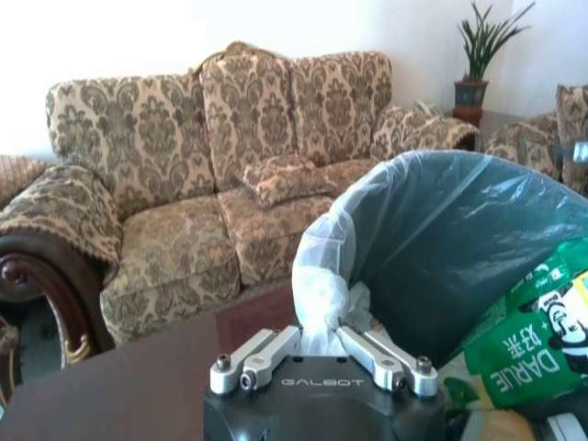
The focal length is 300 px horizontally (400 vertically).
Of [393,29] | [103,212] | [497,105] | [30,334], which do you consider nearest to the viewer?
[30,334]

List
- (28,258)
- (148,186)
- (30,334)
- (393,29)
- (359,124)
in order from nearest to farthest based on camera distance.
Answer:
(28,258) < (30,334) < (148,186) < (359,124) < (393,29)

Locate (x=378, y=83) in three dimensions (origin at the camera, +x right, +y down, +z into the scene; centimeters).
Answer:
(55.3, -71.7, 204.1)

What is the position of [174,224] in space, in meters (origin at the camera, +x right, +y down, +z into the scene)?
(-0.600, 0.009, 1.440)

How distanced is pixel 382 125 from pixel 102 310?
5.842 feet

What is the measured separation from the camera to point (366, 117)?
2.045m

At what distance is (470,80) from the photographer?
8.232 ft

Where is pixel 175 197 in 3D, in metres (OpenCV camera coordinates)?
(-0.688, -0.101, 1.664)

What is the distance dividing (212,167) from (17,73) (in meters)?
1.048

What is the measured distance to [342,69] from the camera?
6.395 ft

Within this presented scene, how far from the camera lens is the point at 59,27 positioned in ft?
5.169

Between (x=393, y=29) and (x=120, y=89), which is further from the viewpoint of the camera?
(x=393, y=29)

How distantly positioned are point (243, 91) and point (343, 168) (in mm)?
708

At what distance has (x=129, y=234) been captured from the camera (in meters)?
1.408

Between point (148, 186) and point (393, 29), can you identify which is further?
point (393, 29)

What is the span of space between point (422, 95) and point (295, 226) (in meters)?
1.911

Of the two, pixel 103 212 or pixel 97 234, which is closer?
pixel 97 234

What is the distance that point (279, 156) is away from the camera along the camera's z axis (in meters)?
1.722

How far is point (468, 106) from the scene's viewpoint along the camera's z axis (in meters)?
2.531

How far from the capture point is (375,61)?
202.5 centimetres

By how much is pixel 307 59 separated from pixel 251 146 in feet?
1.880

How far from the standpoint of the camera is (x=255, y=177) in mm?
1567

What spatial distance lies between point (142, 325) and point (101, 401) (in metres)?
0.509
